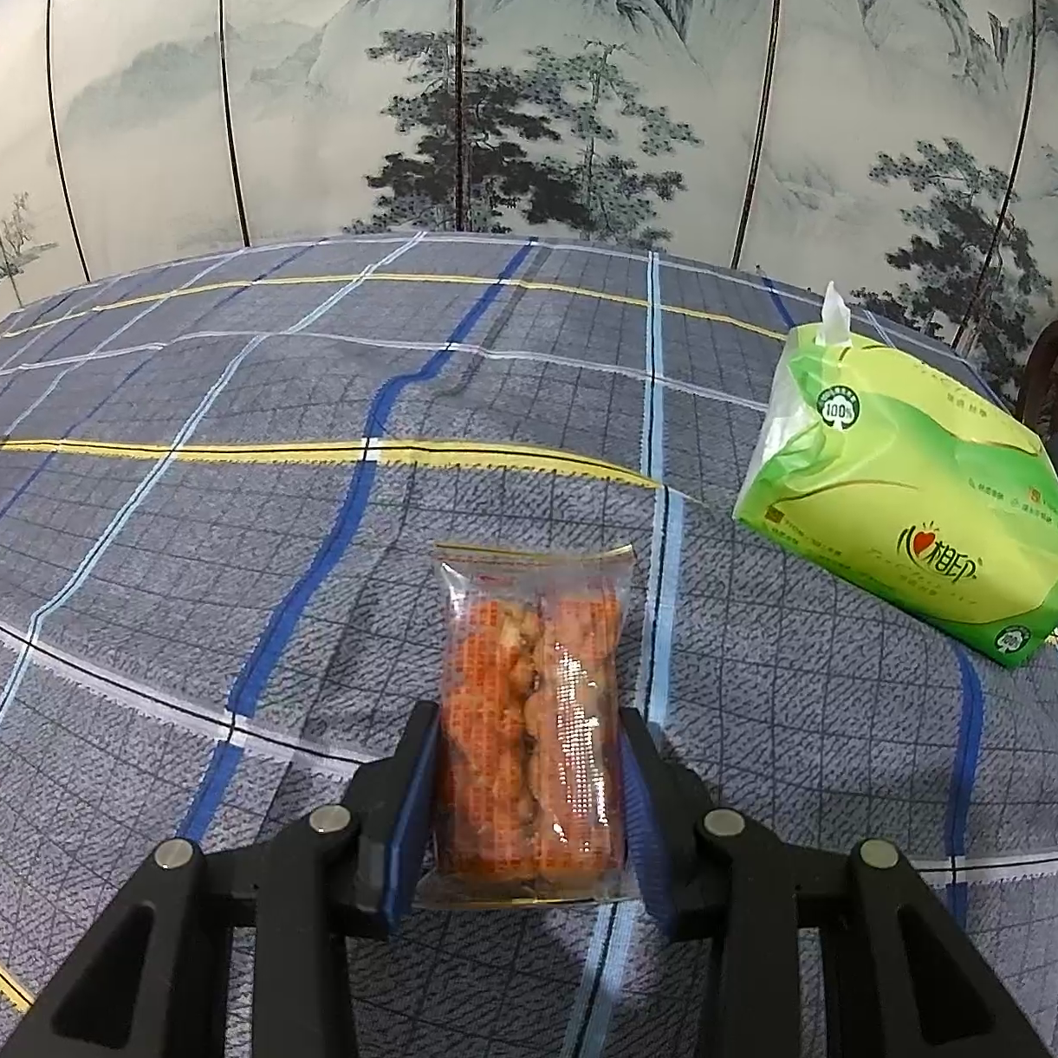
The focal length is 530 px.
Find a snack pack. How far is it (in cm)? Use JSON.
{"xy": [530, 827], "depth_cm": 9.7}
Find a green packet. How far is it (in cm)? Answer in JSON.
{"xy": [886, 470], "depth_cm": 13.3}
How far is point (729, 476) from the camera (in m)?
0.198
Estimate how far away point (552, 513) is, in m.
0.170
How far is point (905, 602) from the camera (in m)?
0.145
